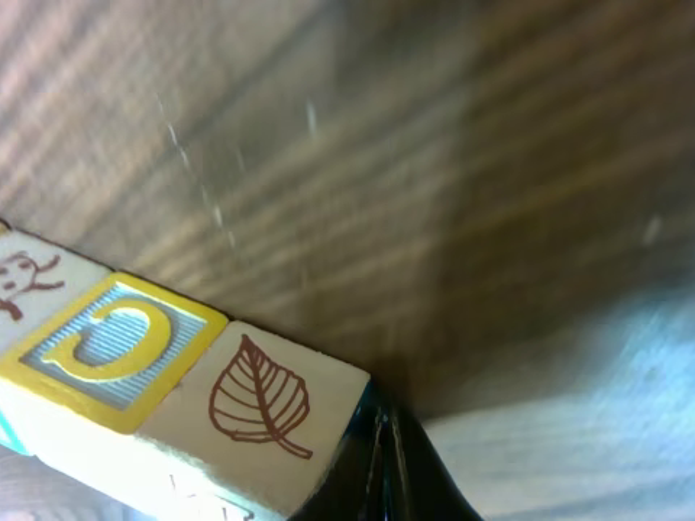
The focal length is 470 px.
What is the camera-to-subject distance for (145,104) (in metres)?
0.076

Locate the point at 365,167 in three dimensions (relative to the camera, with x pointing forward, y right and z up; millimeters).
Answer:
(66, 3, 13)

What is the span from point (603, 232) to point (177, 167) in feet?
0.219

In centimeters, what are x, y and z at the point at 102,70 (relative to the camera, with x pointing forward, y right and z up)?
(7.6, -3.8, 3.0)

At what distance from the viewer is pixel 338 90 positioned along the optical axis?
0.061 metres

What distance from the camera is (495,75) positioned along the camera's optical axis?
0.171ft

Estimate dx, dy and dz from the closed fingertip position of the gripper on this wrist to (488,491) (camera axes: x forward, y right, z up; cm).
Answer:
(0.3, 2.3, -1.5)

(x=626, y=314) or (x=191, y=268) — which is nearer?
(x=626, y=314)

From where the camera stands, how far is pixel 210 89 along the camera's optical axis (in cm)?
6.9

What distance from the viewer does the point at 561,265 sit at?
0.203 feet

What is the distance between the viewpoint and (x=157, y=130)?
7.8 centimetres

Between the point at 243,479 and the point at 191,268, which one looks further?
the point at 191,268

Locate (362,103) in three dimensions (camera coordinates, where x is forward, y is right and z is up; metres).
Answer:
(0.061, 0.002, 0.020)

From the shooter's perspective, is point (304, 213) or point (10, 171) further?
point (10, 171)

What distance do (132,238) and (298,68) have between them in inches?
2.18

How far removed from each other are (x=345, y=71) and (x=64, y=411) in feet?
0.239

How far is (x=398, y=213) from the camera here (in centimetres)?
6.8

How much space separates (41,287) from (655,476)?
0.401 ft

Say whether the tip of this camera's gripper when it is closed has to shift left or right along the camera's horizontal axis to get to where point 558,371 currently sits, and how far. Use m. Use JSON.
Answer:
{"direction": "right", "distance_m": 0.026}

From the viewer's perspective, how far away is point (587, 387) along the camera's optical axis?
7.1cm

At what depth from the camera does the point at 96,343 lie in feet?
0.302

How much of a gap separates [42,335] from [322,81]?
7.3 centimetres

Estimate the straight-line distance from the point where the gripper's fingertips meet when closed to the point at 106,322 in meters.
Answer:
0.059
